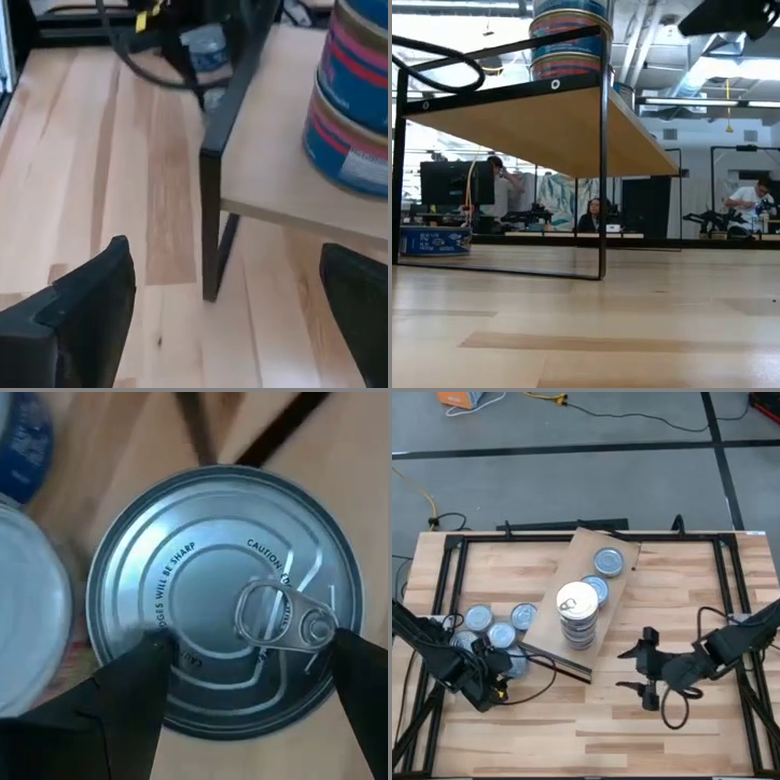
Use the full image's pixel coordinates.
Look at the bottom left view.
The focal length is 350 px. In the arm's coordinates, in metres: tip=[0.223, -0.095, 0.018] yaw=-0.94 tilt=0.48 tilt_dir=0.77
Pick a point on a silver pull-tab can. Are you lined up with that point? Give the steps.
Silver pull-tab can: pixel (227, 597)
Spot straight below the gripper: (251, 650)
Error right in the picture ≈ -0.007 m
Error up in the picture ≈ 0.016 m
Picture right, in the arm's axes = (cos(yaw), sin(yaw)) = (cos(-0.94), sin(-0.94)) = (0.590, -0.808)
Picture up, in the arm's axes = (-sin(yaw), cos(yaw)) = (0.808, 0.590)
Move = error right * picture right + error up * picture up = -0.007 * (0.590, -0.808) + 0.016 * (0.808, 0.590) = (0.009, 0.015) m
New position = tip + move = (0.223, -0.095) + (0.009, 0.015) = (0.232, -0.080) m
Length of the move = sqrt(0.009^2 + 0.015^2) = 0.017 m
Lined up (within 0.02 m)? 0.017 < 0.02, so yes
